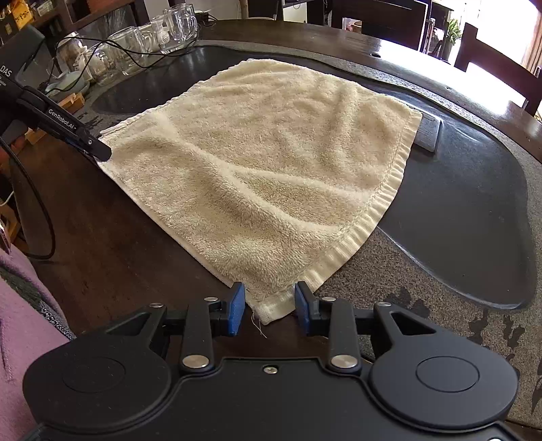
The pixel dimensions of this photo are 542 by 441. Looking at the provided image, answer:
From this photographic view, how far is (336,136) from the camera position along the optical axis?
9.67 inches

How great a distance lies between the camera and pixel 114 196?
0.238 m

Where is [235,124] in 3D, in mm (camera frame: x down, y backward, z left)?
(-118, -275, 40)

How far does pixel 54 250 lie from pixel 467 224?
443 millimetres

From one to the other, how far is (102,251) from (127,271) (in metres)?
0.044

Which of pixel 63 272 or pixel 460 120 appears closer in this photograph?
pixel 63 272

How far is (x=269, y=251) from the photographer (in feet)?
0.606

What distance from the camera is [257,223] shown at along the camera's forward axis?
0.649 feet

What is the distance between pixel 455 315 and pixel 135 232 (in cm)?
28.6

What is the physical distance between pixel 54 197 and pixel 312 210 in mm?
337

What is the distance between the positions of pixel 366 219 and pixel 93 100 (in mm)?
566

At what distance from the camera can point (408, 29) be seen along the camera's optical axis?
2.083ft

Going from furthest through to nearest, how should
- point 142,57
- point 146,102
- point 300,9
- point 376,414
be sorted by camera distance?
1. point 300,9
2. point 142,57
3. point 146,102
4. point 376,414

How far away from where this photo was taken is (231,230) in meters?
0.199

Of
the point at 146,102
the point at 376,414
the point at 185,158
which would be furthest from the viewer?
the point at 146,102

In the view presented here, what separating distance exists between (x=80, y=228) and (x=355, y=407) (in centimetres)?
29.0

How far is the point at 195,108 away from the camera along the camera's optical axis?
12.08 inches

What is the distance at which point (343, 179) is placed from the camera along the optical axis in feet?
0.726

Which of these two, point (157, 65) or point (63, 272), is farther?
point (157, 65)

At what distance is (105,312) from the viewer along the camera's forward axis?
0.568ft

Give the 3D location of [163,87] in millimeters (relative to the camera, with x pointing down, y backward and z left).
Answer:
(-247, -372, 188)

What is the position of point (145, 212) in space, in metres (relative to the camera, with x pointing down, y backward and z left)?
(-0.014, -0.218, 0.117)

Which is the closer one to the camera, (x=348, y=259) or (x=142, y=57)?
(x=348, y=259)
